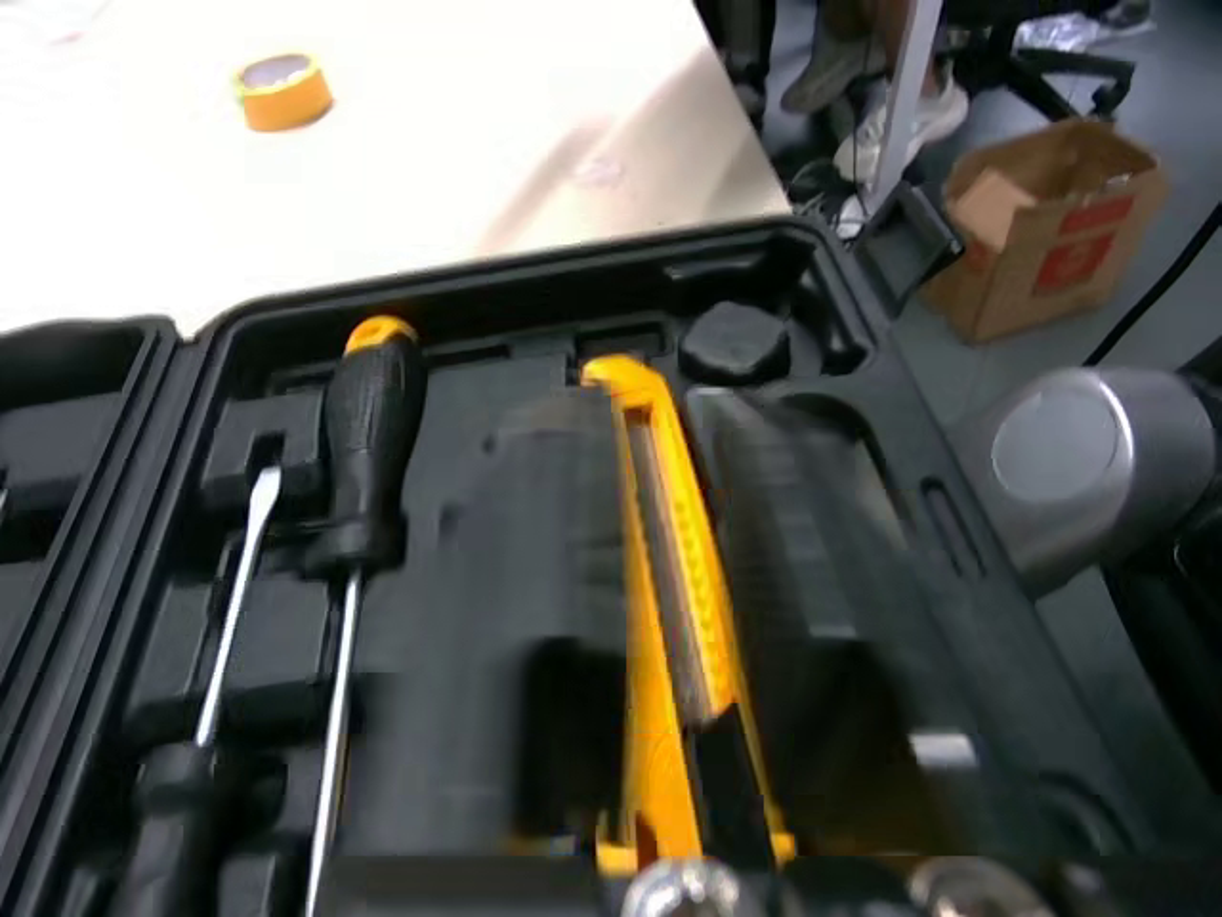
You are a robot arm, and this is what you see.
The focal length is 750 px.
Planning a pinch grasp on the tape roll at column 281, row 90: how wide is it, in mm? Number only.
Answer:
47
